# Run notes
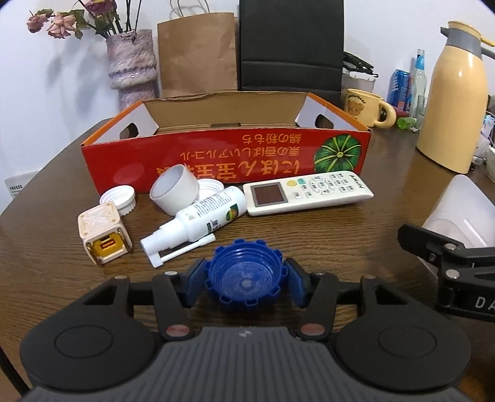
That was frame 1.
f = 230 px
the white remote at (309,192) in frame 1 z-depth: 22 centimetres
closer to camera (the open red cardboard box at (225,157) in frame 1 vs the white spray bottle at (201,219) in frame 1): The white spray bottle
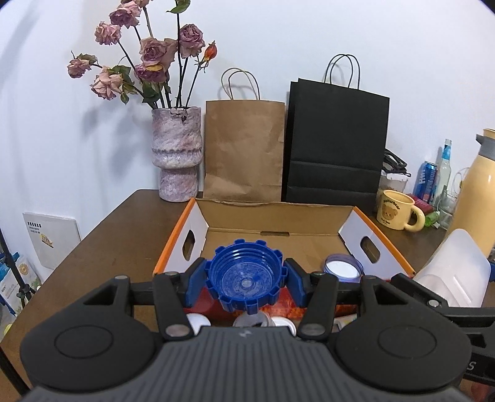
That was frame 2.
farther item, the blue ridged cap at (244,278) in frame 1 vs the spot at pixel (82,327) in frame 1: The blue ridged cap at (244,278) in frame 1
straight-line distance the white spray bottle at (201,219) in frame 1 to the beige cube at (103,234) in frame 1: 8 centimetres
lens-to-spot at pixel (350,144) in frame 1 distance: 23 centimetres
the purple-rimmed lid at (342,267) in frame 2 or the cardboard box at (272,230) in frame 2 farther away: The cardboard box
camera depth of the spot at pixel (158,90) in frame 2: 46 centimetres
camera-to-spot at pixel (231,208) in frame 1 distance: 19 centimetres
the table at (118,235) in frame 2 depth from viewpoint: 41 centimetres
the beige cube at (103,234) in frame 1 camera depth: 15 centimetres
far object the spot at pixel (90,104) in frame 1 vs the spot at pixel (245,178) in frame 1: The spot at pixel (90,104) in frame 1
